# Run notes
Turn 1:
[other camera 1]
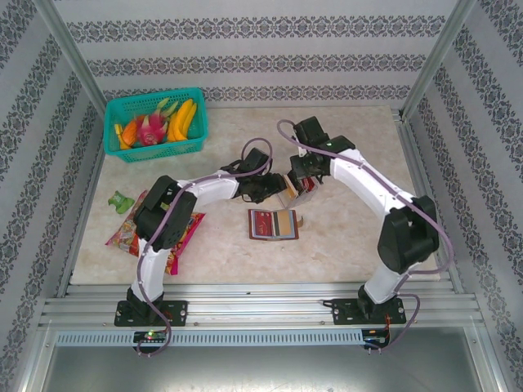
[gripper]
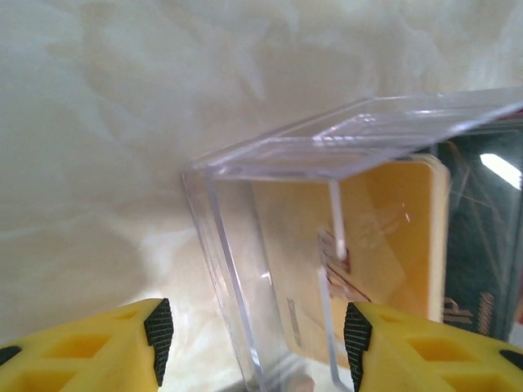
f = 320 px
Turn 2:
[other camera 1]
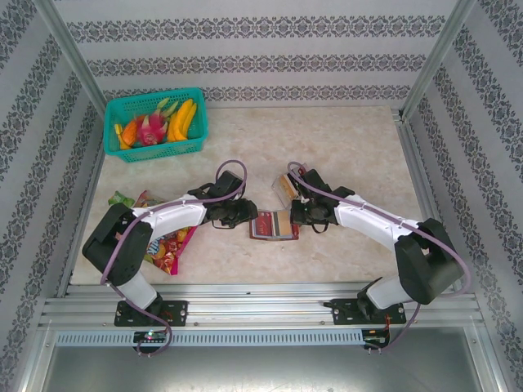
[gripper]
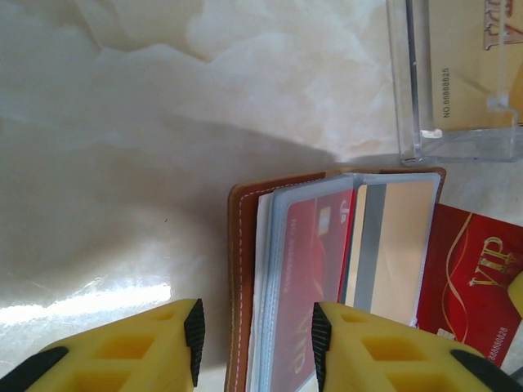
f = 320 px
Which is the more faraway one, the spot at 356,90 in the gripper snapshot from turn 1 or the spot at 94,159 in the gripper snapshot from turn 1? spot at 356,90 in the gripper snapshot from turn 1
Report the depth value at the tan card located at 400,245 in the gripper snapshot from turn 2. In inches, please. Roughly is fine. 7
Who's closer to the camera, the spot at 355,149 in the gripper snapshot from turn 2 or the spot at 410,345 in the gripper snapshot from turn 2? spot at 410,345 in the gripper snapshot from turn 2
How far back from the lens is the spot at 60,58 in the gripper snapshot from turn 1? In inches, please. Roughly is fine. 3
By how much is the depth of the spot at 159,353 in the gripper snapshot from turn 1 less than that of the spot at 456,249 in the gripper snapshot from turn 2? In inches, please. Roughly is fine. 4
